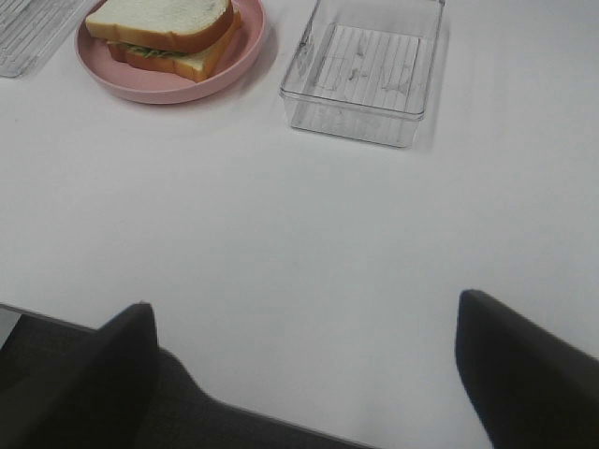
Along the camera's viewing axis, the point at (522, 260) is thirty-eight centimetres out.
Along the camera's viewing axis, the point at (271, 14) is fifty-seven centimetres out.
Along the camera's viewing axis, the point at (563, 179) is forty-three centimetres out.
